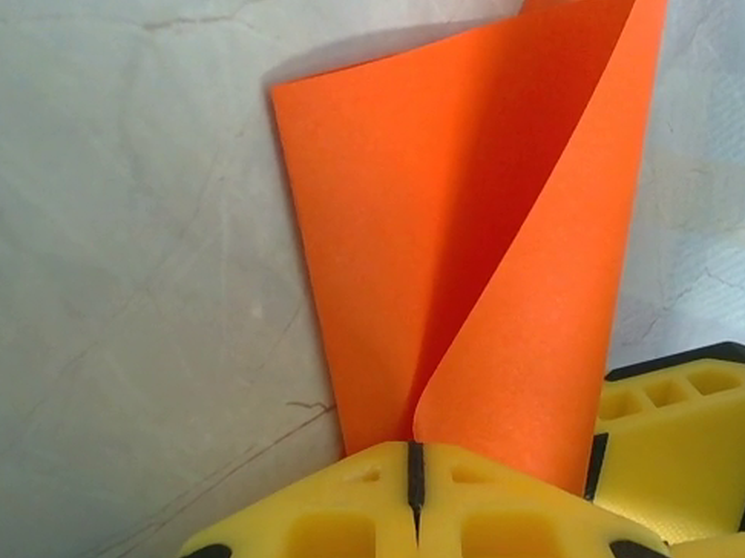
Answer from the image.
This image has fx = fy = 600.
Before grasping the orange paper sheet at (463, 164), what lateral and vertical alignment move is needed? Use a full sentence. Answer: Depth aside, aligning with the orange paper sheet at (463, 164) needs a move of 0.6 centimetres to the right and 4.6 centimetres up.
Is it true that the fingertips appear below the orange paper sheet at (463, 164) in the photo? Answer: Yes.
